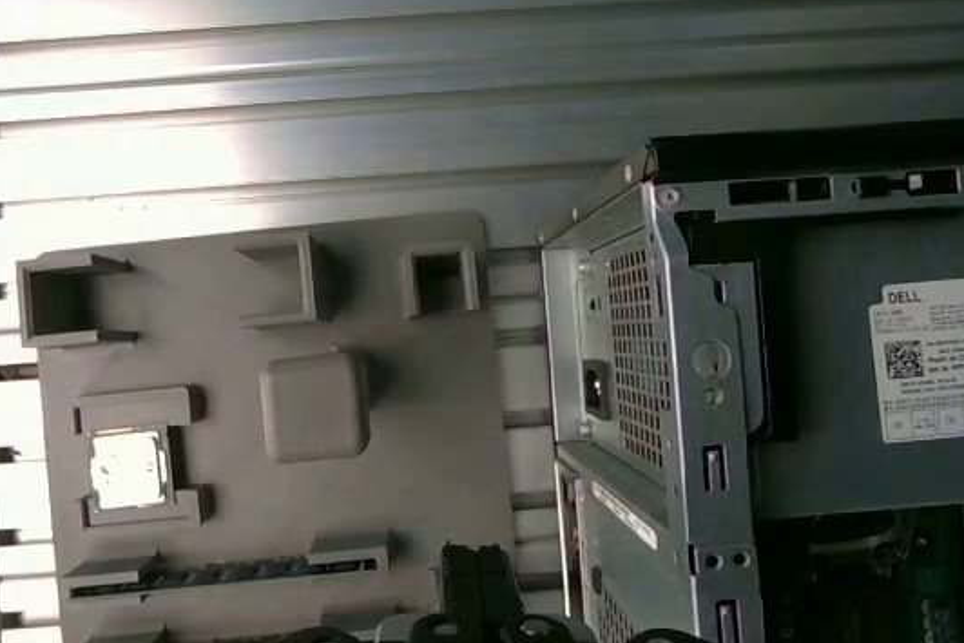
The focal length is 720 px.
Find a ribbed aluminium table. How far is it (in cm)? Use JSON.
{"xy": [392, 44], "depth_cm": 35.6}
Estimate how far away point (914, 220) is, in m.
0.19
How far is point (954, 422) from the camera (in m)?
0.19
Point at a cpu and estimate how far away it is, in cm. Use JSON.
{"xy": [127, 466], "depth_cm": 32.7}
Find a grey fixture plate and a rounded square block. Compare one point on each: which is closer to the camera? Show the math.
Grey fixture plate: at (211, 343), depth ≈ 34.2 cm
Rounded square block: at (316, 403), depth ≈ 20.3 cm
Compare the depths: 20.3 < 34.2
Closer to the camera: rounded square block
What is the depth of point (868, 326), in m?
0.19
